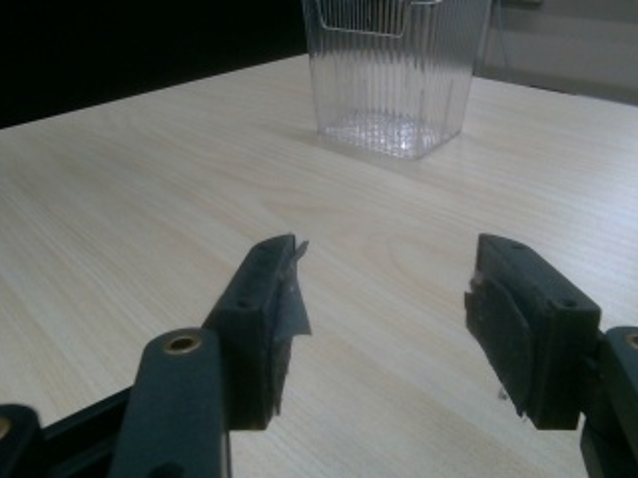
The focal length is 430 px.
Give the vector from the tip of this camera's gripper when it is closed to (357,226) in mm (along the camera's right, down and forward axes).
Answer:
(7, -14, 139)

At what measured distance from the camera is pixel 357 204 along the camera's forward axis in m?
0.27

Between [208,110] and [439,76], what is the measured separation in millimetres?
232

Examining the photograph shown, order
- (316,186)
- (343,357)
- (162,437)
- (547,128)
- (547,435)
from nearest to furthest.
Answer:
(162,437)
(547,435)
(343,357)
(316,186)
(547,128)

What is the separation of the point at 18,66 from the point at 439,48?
466 mm

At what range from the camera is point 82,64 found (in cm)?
53.2

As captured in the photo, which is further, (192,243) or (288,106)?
(288,106)

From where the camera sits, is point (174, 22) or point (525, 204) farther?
point (174, 22)

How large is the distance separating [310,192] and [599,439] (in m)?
0.24

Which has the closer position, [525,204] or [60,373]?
[60,373]

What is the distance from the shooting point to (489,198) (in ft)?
0.88

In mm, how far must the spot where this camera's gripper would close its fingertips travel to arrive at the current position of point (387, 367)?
73

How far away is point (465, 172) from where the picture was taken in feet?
0.98

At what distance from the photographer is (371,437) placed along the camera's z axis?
0.15 metres

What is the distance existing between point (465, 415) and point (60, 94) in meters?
0.57

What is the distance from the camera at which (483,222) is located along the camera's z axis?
0.25 meters

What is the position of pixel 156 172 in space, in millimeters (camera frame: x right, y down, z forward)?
(-118, -49, 323)

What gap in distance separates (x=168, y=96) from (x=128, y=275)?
304 millimetres

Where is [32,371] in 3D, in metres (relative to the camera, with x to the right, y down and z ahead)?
(-0.114, 0.053, 0.179)

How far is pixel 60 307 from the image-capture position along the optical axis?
0.21 meters

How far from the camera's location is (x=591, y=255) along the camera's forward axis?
216 mm

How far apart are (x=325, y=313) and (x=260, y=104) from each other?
299mm

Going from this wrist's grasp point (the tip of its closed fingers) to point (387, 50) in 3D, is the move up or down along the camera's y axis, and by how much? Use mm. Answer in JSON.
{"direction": "up", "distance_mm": 131}

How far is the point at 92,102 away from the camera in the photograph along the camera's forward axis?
550 mm

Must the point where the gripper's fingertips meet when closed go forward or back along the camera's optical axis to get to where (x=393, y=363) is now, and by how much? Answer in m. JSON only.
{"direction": "forward", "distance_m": 0.059}

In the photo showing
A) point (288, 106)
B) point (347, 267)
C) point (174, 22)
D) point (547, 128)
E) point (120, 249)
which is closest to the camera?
point (347, 267)

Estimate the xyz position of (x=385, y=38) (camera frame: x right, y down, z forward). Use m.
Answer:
(0.044, -0.130, 0.279)
